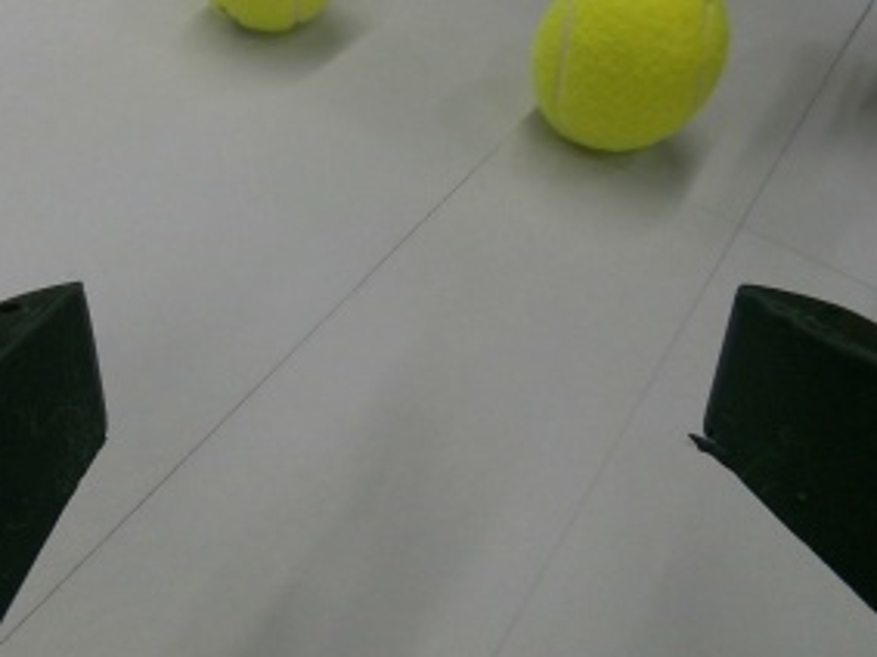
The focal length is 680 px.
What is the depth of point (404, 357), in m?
0.204
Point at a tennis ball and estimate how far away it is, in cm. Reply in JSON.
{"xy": [630, 54], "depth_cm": 21.8}
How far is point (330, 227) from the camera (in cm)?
23.3
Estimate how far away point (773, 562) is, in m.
0.174
